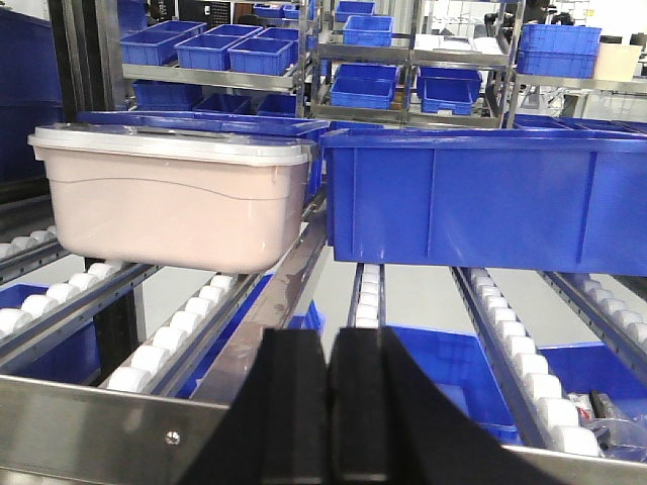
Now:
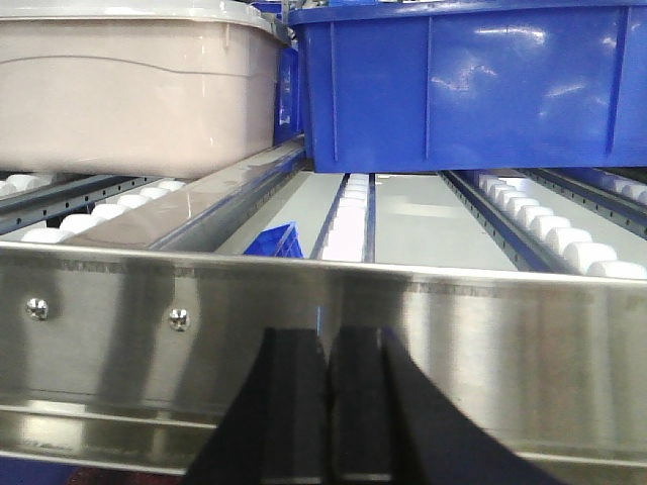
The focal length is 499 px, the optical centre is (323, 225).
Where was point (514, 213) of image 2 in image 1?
[495, 324]
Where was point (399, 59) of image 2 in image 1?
[409, 178]
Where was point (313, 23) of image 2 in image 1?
[340, 148]
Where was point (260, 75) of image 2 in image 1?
[295, 187]
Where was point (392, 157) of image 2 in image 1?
[400, 253]
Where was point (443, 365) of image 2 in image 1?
out of view
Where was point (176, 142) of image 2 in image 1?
[229, 249]
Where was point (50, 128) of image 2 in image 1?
[128, 231]
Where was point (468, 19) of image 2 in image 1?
[466, 153]
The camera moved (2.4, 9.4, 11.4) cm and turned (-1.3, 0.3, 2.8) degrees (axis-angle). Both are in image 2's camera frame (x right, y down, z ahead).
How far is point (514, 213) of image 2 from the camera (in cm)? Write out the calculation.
In image 1: (495, 324)
Lens distortion: small
Corrected for the turn = (495, 324) rotated by (1.3, -0.3, -2.8) degrees = (496, 304)
Disparity in y = 304 - 213 = 91 px
Pixels from centre = 304 - 225 = 79 px
Depth = (focal length · move down - pixels from centre · move ahead) / disparity = (499 · 9.4 - 79 · 11.4) / 91 = (4690.6 - 900.6) / 91 = 3790 / 91 = 41.6 cm
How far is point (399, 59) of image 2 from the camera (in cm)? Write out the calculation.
In image 1: (409, 178)
Lens distortion: small
Corrected for the turn = (409, 178) rotated by (1.3, -0.3, -2.8) degrees = (404, 163)
Disparity in y = 163 - 59 = 104 px
Pixels from centre = 163 - 225 = -62 px
Depth = (focal length · move down - pixels from centre · move ahead) / disparity = (499 · 9.4 - (-62) · 11.4) / 104 = (4690.6 - (-706.8)) / 104 = 5397.4 / 104 = 51.9 cm
